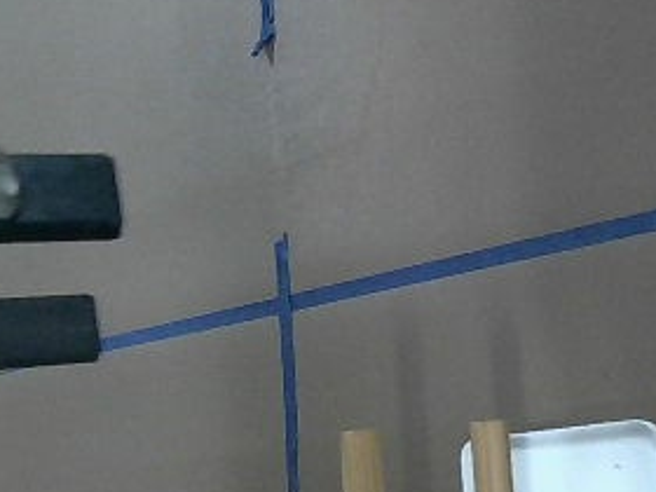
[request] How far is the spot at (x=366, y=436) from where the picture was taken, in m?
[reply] 0.417 metres.
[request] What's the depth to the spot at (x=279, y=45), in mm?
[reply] 673 millimetres.
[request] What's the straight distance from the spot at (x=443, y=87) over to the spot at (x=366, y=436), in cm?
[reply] 23.4 centimetres.
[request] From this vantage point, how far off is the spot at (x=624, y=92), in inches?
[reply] 20.0 inches.
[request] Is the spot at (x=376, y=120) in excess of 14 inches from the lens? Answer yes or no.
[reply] Yes.
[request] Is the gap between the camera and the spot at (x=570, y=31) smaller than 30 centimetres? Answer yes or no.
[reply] No.
